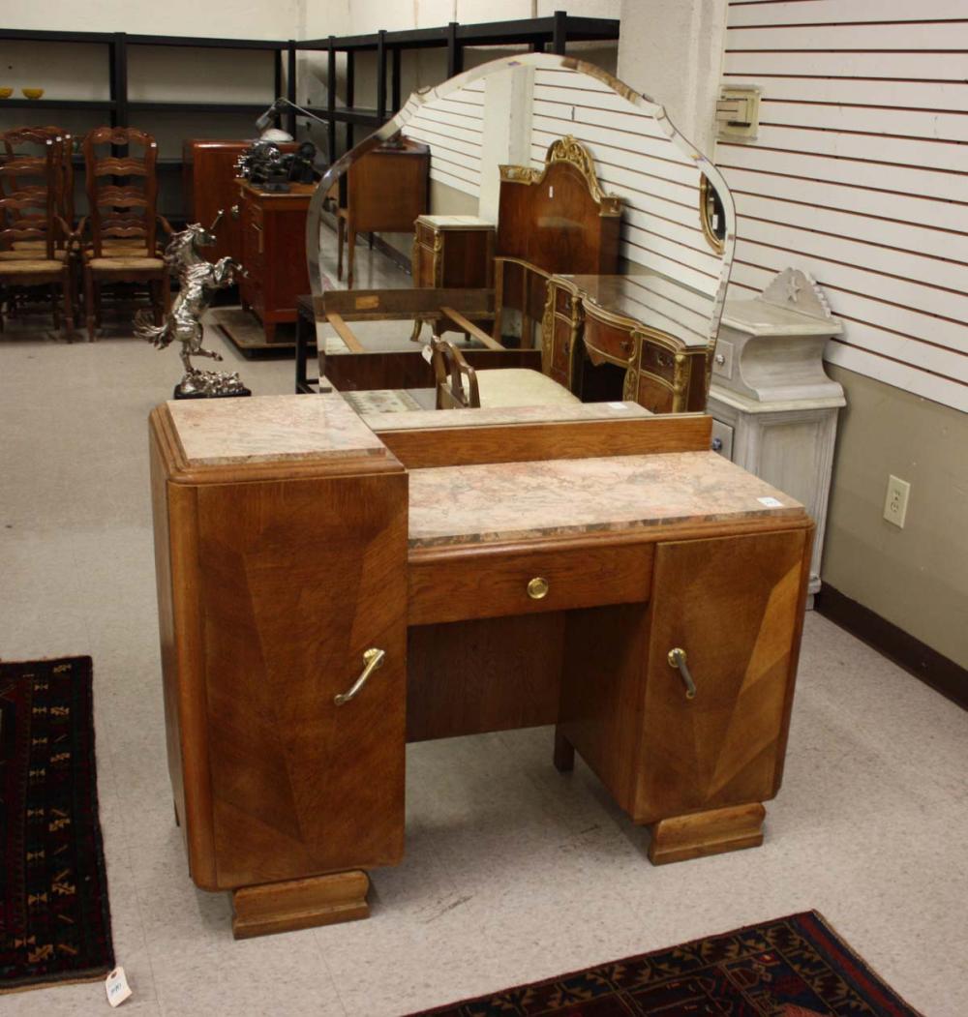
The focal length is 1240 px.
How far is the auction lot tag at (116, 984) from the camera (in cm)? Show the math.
Endpoints: (110, 971), (123, 1004)
Real span: about 6.0 cm
Apparent span = sqrt((123 - 110)^2 + (1004 - 971)^2) = 35 px
Distance from the camera = focal length * real span / apparent span = 1240 * 6.0 / 35 = 212.6 cm
